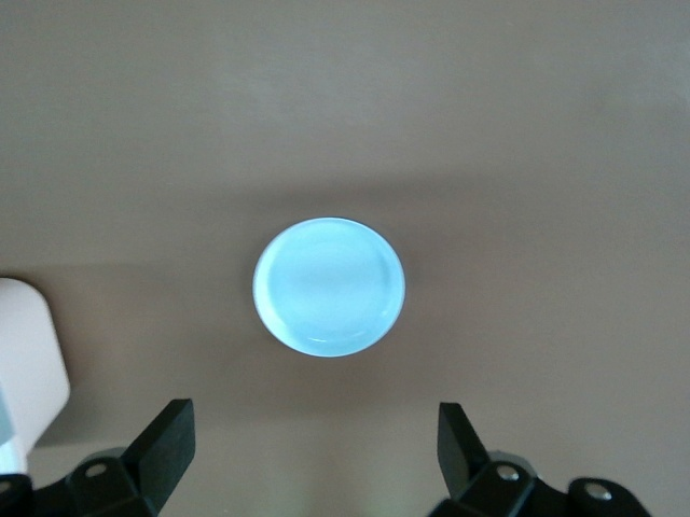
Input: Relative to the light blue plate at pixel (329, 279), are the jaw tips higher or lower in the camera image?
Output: Lower
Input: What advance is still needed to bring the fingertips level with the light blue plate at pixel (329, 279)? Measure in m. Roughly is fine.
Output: About 0.37 meters
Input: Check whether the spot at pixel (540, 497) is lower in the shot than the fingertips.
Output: Yes
